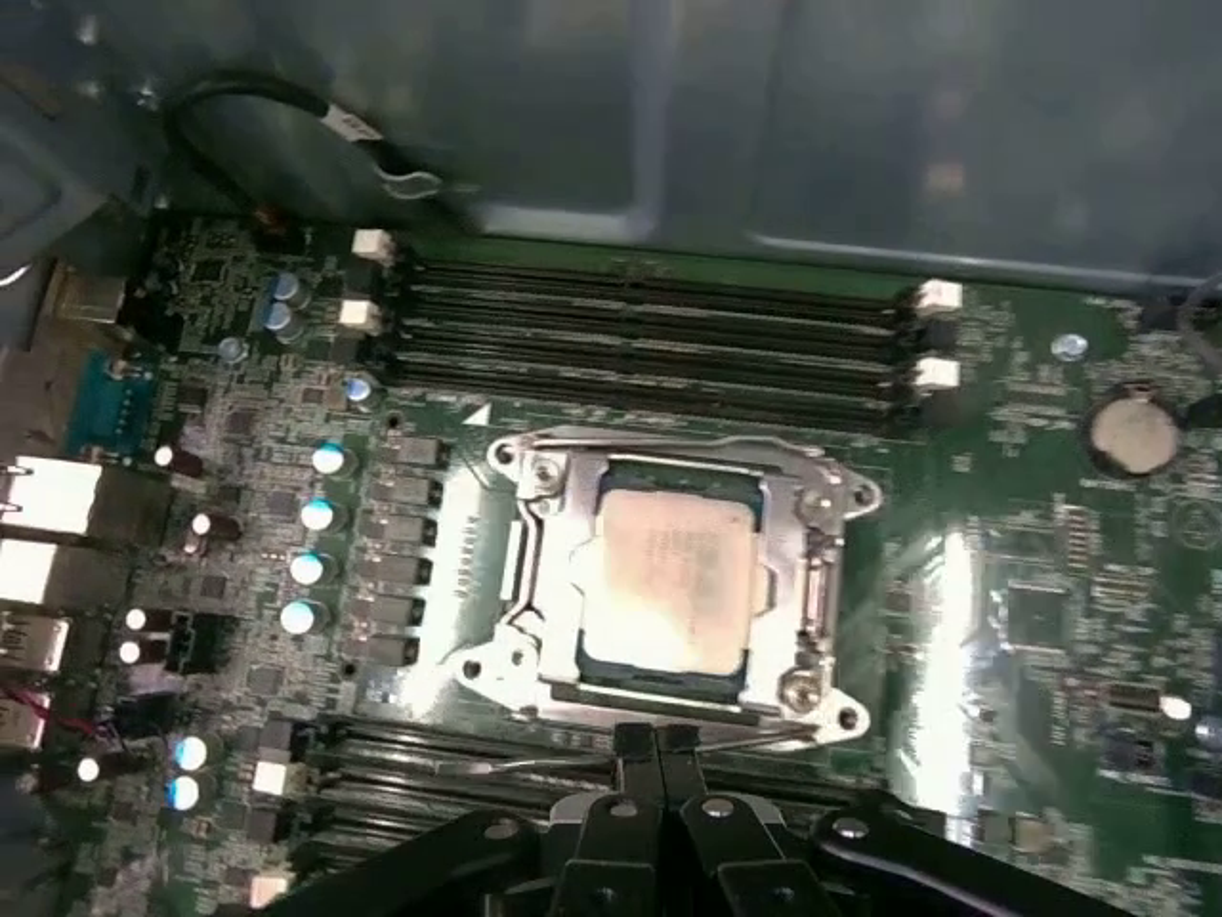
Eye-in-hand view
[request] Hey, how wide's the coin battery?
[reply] 2.0 centimetres.
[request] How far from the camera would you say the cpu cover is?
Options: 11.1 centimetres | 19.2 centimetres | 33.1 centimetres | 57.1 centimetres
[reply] 19.2 centimetres
